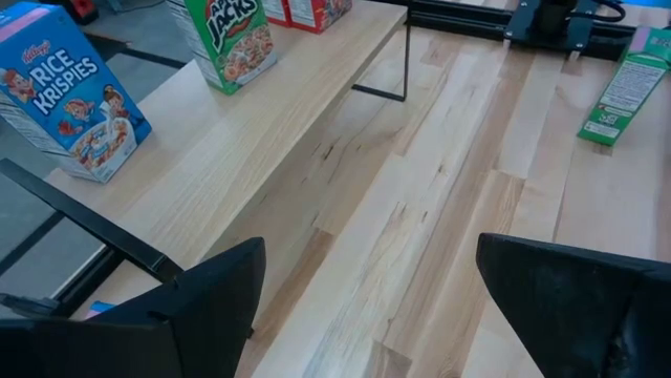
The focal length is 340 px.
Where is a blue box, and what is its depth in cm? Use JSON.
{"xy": [68, 106], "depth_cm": 25.3}
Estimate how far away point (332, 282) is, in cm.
40.3
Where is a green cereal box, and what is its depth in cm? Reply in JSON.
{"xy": [646, 57], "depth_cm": 35.8}
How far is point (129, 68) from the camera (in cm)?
236.2
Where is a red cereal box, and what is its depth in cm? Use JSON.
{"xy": [312, 17], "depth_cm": 37.8}
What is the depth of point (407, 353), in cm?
35.6
